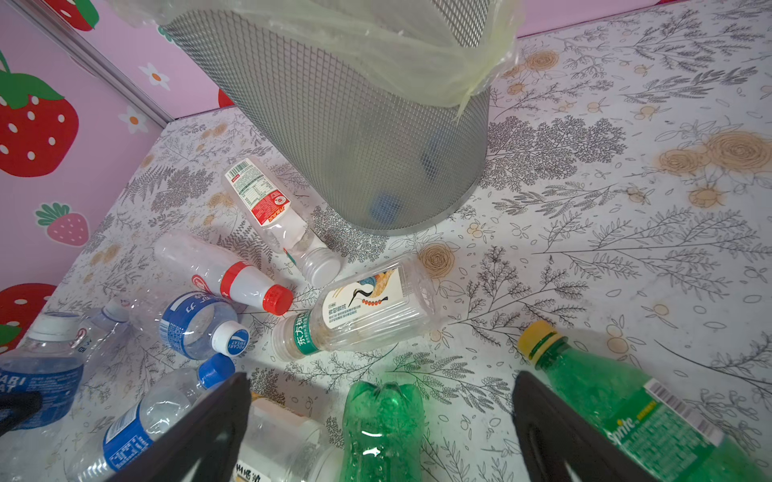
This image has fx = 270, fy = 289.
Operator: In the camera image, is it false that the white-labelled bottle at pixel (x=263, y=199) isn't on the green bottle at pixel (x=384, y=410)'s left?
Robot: Yes
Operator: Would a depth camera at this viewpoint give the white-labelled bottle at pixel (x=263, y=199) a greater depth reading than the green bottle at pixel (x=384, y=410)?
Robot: Yes
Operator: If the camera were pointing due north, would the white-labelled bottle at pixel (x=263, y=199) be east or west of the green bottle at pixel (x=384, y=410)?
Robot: West
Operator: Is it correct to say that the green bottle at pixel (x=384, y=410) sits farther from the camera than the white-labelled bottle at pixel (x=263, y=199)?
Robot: No
